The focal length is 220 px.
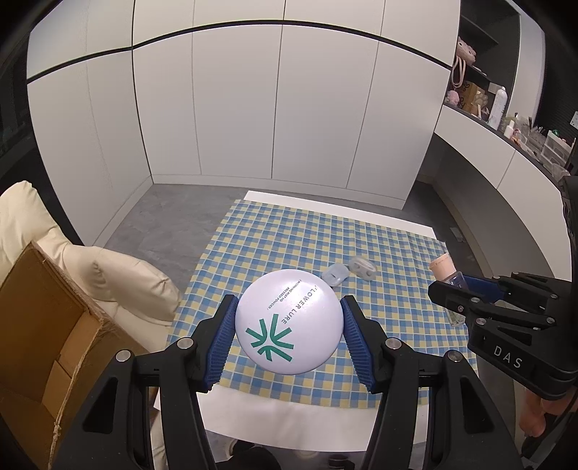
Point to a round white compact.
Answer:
[289, 321]

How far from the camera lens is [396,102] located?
3.317 feet

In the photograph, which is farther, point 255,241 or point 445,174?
point 445,174

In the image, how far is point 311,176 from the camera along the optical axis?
146.3 centimetres

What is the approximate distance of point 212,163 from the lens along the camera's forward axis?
146.4cm

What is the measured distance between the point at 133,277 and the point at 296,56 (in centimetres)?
125.3

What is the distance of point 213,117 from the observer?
1.214 meters

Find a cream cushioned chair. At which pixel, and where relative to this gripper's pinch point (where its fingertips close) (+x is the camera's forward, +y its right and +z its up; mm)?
(119, 278), offset (188, -299, -34)

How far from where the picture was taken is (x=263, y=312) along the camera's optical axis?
102 millimetres

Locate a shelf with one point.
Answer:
(482,133)

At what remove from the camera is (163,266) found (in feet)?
3.317

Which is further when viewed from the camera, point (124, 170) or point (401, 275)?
point (124, 170)

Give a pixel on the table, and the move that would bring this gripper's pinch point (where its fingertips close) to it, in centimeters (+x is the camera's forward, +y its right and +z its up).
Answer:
[289,415], offset (11.3, 0.5, -21.2)

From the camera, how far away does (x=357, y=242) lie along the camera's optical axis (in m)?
0.487

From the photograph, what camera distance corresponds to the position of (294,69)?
0.967m

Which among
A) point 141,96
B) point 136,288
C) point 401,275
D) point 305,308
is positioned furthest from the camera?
point 141,96

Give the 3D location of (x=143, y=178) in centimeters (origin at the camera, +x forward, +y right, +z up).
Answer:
(146.2, -112.3, 48.4)

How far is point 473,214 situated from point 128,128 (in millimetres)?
2668

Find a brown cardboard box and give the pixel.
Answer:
(43, 325)

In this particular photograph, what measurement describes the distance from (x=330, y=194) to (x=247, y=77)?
3.144ft

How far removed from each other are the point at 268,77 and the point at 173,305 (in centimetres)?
123.0

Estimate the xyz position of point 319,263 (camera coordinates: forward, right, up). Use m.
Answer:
(0.437, 0.066, -0.046)
